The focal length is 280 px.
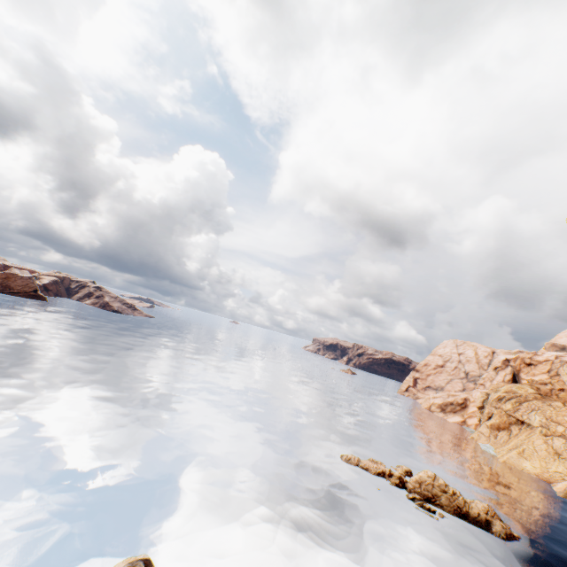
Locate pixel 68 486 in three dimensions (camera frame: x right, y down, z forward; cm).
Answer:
(-1426, 1349, 1881)

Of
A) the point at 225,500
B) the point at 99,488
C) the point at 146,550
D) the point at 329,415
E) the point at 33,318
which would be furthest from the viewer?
the point at 33,318

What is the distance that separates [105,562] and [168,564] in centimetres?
314

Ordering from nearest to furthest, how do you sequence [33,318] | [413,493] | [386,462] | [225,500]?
[225,500], [413,493], [386,462], [33,318]

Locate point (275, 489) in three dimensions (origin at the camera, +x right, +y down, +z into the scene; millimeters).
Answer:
(-738, 18073, 24875)

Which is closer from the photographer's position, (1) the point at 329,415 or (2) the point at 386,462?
(2) the point at 386,462

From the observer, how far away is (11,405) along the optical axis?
2686cm

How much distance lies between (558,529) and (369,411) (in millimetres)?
35765

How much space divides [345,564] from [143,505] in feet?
45.8

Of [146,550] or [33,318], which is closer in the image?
[146,550]

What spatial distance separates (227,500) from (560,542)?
3515cm

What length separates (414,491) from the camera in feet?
101

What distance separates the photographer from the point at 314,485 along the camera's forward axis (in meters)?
27.4

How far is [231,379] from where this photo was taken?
60719 mm

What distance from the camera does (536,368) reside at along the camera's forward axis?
259ft

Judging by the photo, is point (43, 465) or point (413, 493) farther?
point (413, 493)

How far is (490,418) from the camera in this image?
67.9 meters

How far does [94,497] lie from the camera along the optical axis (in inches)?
730

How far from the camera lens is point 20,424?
2423 cm

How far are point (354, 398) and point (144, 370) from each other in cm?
5448

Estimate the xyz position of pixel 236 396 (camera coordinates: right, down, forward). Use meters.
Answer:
(-8.13, 19.74, 49.53)

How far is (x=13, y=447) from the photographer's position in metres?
21.2

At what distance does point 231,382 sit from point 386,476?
34.1 metres
